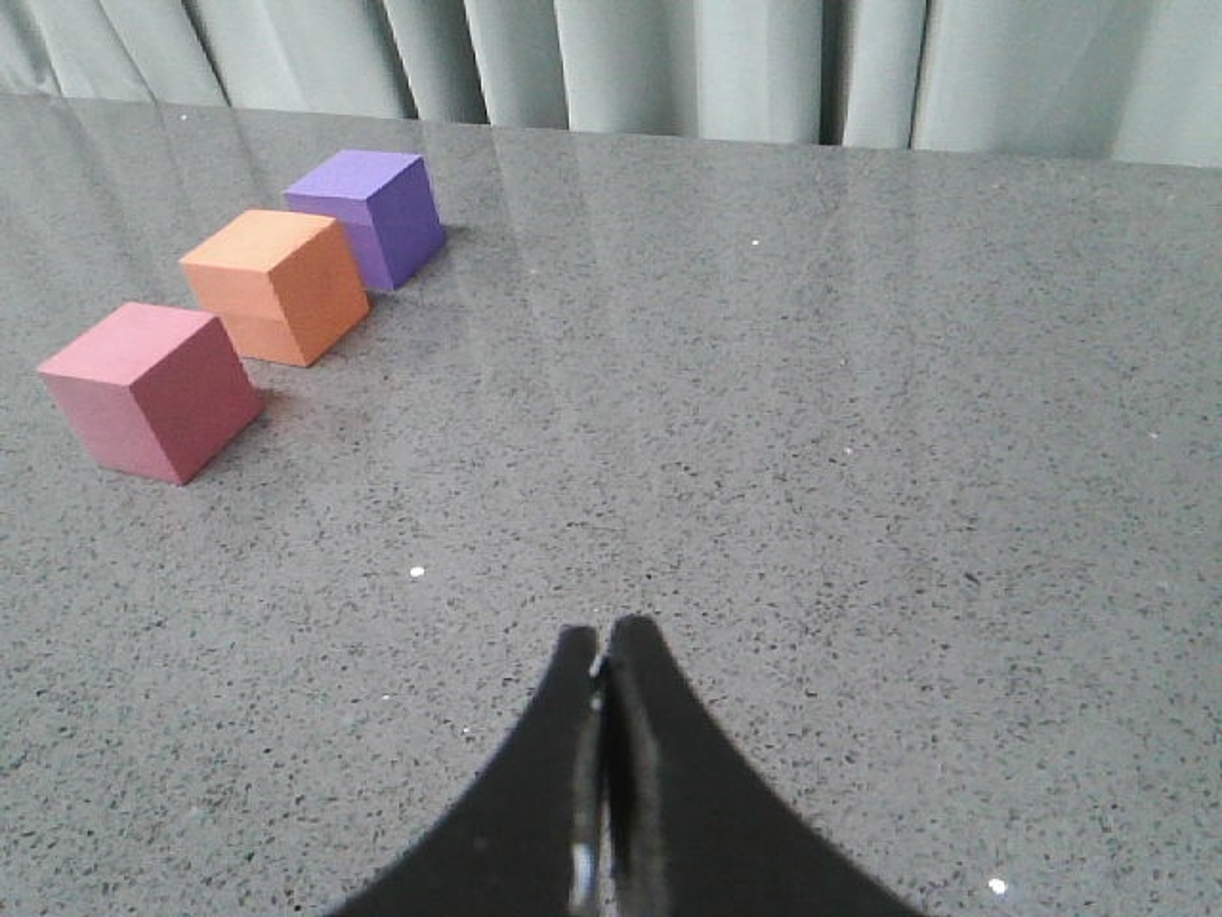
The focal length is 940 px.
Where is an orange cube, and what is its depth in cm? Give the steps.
Pixel: (277, 276)
Edges: (237, 217), (329, 346)
Apparent span = √((329 - 237)² + (346 - 217)²) = 158 px
Physical span ≈ 8.8 cm
Distance = focal length · physical span / apparent span = 940 · 8.8 / 158 = 52.4 cm
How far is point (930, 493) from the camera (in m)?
0.376
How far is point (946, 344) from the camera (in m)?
0.451
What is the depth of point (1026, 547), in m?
0.349
